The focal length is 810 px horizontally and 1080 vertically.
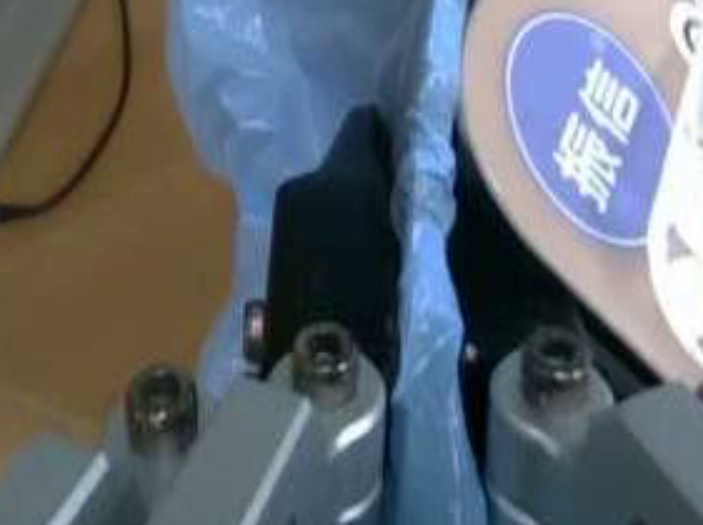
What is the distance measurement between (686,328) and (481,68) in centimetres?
3.7

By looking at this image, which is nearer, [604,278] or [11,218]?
[604,278]

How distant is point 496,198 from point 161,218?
2.776ft

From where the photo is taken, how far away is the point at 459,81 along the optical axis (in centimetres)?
10.7

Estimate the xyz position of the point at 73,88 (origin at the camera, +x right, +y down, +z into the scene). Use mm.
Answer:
(-317, -148, 910)

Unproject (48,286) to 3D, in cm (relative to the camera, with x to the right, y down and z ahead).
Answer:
(-31.7, 1.8, 84.8)

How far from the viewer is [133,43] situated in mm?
954

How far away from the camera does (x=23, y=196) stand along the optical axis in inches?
33.82

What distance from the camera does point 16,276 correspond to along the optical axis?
0.837 m

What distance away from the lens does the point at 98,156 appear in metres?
0.903

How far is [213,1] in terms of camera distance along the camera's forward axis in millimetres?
144

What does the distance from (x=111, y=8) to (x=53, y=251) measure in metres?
0.239

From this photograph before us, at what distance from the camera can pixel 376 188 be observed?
0.109 metres

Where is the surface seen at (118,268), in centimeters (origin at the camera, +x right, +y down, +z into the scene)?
(-25.3, 0.5, 88.2)

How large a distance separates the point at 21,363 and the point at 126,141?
0.220 meters

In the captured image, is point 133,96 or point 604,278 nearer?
point 604,278

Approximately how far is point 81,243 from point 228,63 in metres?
0.777

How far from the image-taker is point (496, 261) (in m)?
0.105

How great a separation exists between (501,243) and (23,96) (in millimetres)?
851

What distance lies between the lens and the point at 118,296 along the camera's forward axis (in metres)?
0.875
